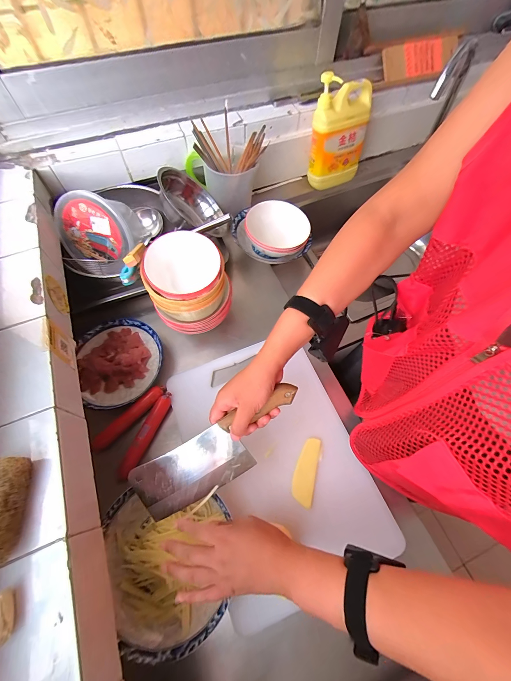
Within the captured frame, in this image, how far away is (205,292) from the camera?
0.475m

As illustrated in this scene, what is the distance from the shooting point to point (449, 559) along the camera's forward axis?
1.043 meters

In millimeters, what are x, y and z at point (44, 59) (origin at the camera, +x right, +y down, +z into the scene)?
(-404, -538, 527)

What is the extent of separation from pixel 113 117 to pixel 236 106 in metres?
0.296

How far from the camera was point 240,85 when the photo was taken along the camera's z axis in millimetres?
667

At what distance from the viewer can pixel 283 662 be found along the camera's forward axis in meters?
0.440

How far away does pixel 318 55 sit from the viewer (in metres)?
0.683

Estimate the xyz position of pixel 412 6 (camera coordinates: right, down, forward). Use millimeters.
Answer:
(416, -885, 729)

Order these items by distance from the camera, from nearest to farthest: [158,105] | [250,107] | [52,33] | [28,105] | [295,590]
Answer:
[295,590] → [52,33] → [28,105] → [158,105] → [250,107]

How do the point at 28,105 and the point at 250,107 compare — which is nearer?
the point at 28,105

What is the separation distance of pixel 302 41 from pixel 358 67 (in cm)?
18.9

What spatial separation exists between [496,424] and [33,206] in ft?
2.525

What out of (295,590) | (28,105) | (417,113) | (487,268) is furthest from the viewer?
(417,113)

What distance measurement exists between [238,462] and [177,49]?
82.2 cm

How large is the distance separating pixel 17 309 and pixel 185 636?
21.03 inches

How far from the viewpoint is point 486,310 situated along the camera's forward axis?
0.222 meters

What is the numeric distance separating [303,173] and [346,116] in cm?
18.3

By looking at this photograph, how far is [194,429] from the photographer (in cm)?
53.2

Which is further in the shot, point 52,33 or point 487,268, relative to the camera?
point 52,33

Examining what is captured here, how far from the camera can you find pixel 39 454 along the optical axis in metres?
0.513

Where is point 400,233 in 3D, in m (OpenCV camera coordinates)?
(0.179, -0.132, 0.340)

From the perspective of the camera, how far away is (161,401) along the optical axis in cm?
53.7

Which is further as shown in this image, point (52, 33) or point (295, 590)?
point (52, 33)
